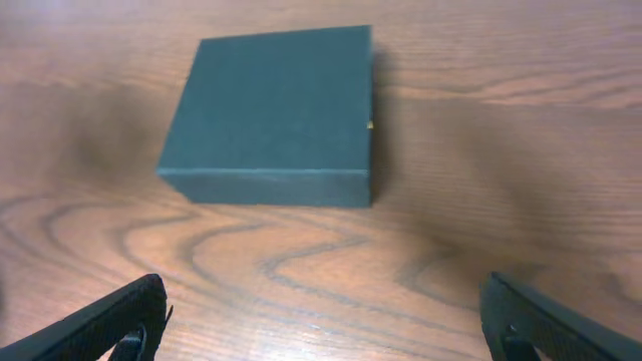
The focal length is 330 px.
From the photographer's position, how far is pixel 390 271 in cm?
31.5

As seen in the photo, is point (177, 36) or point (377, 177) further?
point (177, 36)

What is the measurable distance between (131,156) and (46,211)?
125 mm

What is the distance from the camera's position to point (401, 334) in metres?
0.29

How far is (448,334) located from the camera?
0.28m

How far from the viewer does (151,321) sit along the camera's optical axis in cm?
9.2

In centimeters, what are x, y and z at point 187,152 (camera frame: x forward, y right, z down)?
(30.9, -12.5, -2.5)

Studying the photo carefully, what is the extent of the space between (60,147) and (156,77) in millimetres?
167

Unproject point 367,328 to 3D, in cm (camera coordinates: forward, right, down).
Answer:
(29.7, 4.5, 13.7)

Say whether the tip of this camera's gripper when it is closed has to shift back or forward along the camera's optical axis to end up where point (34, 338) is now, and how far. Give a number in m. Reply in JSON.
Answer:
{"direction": "back", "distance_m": 0.031}

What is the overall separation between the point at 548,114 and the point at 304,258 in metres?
0.31

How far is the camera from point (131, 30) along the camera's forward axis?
55.0 cm

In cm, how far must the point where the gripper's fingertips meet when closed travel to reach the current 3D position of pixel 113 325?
5.2

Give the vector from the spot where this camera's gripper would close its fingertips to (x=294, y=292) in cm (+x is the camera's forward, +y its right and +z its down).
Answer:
(22.6, -2.3, 7.7)

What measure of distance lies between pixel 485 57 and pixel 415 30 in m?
0.10

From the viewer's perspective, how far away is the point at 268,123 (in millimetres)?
308

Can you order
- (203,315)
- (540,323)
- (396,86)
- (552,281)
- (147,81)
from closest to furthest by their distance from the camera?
(540,323)
(552,281)
(203,315)
(396,86)
(147,81)

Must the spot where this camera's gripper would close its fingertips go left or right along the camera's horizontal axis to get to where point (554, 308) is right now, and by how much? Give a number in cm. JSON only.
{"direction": "right", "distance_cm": 5.0}

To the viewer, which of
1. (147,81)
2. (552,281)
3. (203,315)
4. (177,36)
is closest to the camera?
(552,281)

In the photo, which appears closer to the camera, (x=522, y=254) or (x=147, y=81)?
(x=522, y=254)

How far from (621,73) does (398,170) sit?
27.6 centimetres

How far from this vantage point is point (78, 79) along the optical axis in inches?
20.39

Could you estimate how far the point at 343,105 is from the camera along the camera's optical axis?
0.30 m

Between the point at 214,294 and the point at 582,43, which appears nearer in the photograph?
the point at 214,294

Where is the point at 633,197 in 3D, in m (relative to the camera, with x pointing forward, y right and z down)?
(0.306, 0.299, 0.017)

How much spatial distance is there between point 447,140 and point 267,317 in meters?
0.27

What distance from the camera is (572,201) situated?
314 millimetres
